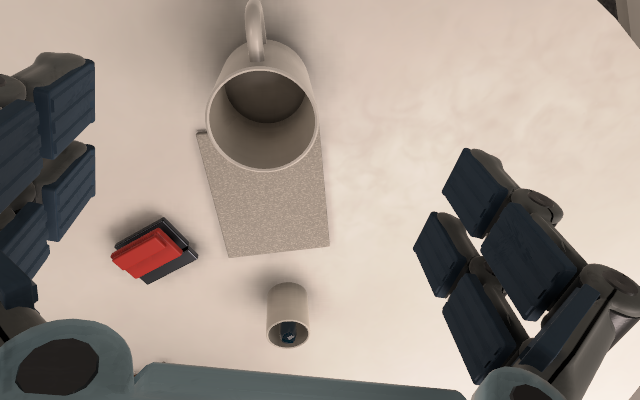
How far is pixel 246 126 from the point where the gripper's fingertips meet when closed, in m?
0.252

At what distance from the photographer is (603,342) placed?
3.41 inches

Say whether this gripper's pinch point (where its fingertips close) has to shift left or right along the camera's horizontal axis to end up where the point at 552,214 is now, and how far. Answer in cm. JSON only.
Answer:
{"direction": "right", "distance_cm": 8.0}

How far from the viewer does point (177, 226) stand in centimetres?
47.1

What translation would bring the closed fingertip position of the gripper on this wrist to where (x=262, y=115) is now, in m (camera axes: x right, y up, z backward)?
(-0.041, 0.070, -0.253)

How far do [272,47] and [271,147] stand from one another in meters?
0.082

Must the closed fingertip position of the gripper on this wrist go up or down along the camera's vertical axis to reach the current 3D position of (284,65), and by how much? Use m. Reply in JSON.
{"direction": "up", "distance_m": 0.087}

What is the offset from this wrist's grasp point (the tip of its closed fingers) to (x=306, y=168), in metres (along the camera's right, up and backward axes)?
(0.000, 0.022, -0.289)

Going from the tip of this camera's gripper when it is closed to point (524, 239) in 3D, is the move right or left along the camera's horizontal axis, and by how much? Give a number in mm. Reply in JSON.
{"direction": "right", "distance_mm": 68}

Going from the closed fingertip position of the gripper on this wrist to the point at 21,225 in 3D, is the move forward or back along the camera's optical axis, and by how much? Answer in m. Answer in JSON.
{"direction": "back", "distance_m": 0.047}

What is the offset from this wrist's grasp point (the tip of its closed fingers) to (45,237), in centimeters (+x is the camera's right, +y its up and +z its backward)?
(-5.9, -2.1, 3.6)

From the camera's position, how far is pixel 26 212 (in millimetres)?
104

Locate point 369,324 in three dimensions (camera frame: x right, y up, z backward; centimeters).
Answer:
(6.9, -17.4, -58.9)

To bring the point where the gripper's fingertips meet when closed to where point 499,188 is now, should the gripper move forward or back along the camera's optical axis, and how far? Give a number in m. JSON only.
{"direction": "back", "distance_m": 0.021}

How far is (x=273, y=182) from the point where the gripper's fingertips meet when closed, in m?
0.297

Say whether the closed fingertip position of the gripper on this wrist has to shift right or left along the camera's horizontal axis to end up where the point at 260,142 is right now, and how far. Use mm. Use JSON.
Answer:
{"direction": "left", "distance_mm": 39}

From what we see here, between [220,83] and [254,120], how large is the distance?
0.357 feet

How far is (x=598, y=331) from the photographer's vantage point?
0.086 metres

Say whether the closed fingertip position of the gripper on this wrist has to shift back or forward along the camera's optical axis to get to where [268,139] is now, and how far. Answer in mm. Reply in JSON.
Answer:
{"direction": "forward", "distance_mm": 230}

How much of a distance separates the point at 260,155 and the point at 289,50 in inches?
3.68
